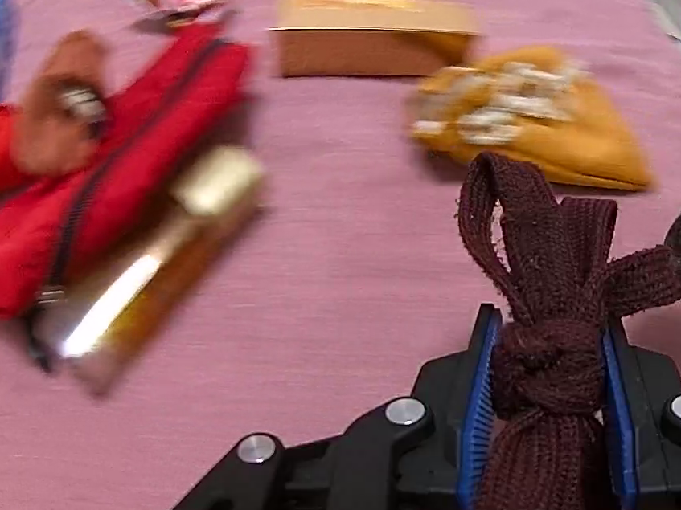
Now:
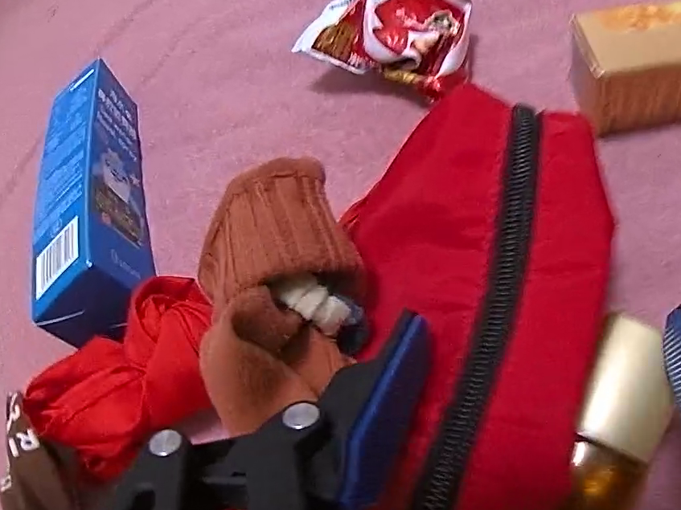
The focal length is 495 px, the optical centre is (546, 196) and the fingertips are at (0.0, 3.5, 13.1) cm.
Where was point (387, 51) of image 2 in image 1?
[176, 5]
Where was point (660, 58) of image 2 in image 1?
[323, 26]
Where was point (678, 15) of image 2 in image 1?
[353, 4]
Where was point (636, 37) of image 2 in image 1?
[315, 12]
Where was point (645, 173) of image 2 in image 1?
[301, 98]
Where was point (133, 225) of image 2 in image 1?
[1, 85]
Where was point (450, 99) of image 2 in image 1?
[192, 33]
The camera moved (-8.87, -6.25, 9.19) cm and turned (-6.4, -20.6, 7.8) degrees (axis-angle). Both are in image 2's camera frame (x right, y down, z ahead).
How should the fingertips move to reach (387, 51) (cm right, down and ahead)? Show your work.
Same point in image 1: (176, 5)
Lens distortion: too large to triangulate
Estimated depth ≈ 19.6 cm
Right of the camera ≈ -6.8 cm
Down from the camera ≈ -6.1 cm
From the fingertips = (right, down, depth) − fingertips = (-6.8, -6.1, 19.6) − (0.0, 3.5, 13.1) = (-6.8, -9.6, 6.5) cm
If I closed now, would that point be between the fingertips? no
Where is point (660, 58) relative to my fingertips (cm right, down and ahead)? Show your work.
Same point in image 1: (323, 26)
Lens distortion: too large to triangulate
Estimated depth ≈ 17.2 cm
Right of the camera ≈ 4.1 cm
Down from the camera ≈ -5.0 cm
From the fingertips = (right, down, depth) − fingertips = (4.1, -5.0, 17.2) − (0.0, 3.5, 13.1) = (4.1, -8.5, 4.1) cm
If I closed now, would that point be between the fingertips? no
